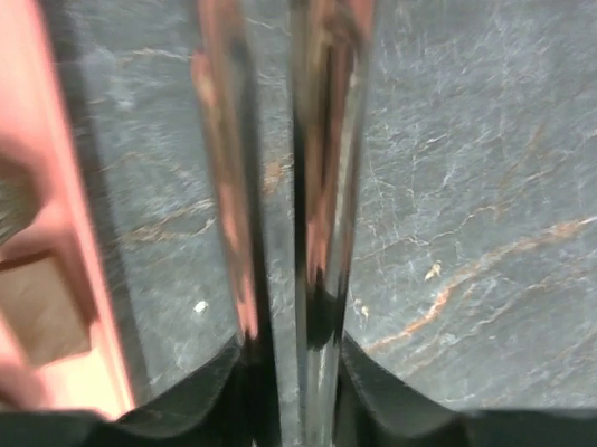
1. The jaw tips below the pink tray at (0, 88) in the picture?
yes
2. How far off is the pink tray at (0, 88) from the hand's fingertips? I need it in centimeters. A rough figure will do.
11 cm
